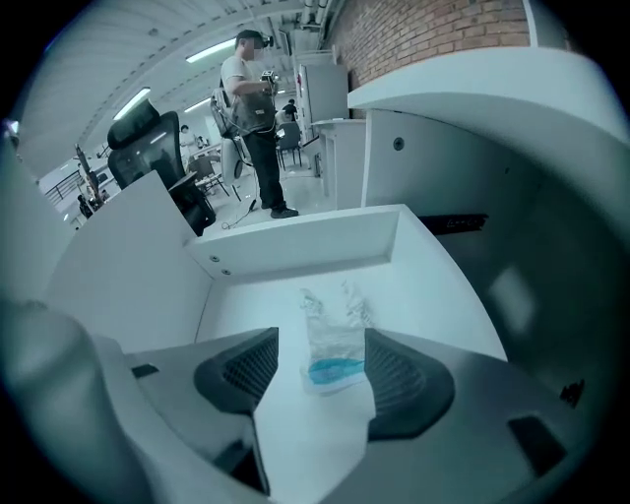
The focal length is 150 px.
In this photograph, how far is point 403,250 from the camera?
165 millimetres

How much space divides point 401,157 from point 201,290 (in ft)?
1.025

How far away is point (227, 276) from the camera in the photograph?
209mm

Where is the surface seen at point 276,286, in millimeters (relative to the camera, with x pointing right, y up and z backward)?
(-56, -47, -195)

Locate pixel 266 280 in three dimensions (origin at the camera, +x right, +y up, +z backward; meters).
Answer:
(-0.072, -0.039, -0.202)

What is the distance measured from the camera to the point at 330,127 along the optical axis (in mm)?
542

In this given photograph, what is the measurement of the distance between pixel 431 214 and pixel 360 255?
0.431 feet

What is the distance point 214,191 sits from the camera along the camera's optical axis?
215.6 centimetres

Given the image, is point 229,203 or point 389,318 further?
point 229,203

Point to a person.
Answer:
(250,99)

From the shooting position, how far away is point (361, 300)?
6.61 inches

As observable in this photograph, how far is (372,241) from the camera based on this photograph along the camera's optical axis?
17.9 cm

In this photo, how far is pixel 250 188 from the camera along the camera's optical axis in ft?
6.781

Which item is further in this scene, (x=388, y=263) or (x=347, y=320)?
(x=388, y=263)

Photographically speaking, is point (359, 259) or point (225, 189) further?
point (225, 189)

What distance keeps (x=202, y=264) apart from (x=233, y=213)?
1706 millimetres

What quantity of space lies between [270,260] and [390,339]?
0.161m

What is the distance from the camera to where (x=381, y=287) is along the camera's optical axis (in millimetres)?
177
